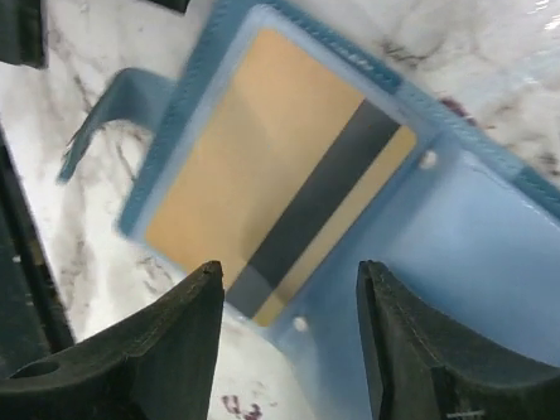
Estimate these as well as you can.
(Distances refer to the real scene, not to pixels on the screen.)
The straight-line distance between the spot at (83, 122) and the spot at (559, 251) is 20 centimeters.
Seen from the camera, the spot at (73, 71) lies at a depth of 23 centimeters.
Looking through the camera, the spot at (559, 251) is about 13 centimeters away.
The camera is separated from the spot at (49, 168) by 25 centimeters.
